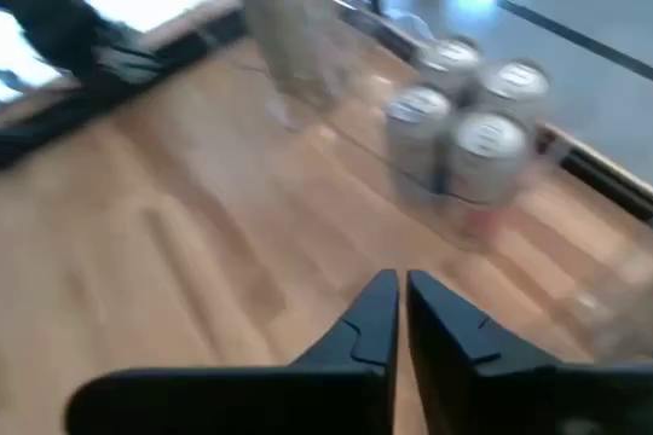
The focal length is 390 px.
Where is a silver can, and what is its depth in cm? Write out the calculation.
Pixel: (419, 108)
Opposite edges: (406, 174), (423, 86)
Size in the image = √((423 - 406)² + (174 - 86)²) = 90 px
Actual size ≈ 8.1 cm
Depth = focal length × actual size / size in the image = 390 × 8.1 / 90 = 35.1 cm
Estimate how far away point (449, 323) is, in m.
0.073
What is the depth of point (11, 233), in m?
0.488
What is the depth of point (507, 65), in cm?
34.5
